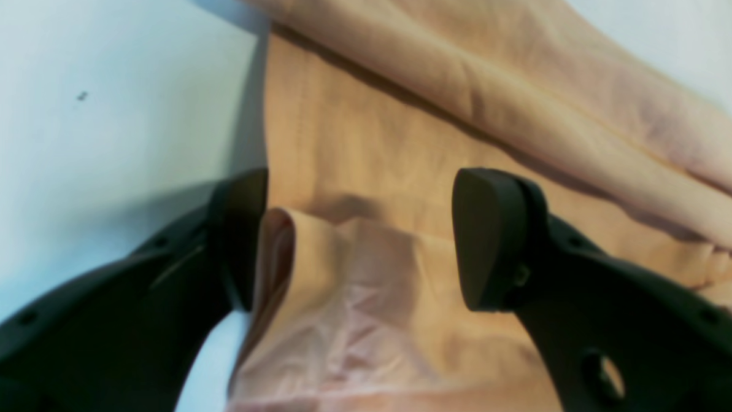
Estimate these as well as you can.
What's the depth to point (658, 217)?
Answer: 175 mm
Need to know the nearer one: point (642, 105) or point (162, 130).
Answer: Point (162, 130)
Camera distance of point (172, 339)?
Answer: 72 mm
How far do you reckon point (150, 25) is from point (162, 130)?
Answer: 35 mm
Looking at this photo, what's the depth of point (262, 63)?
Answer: 122 mm
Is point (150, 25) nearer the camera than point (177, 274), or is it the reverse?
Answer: Point (177, 274)
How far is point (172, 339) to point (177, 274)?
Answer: 15 mm
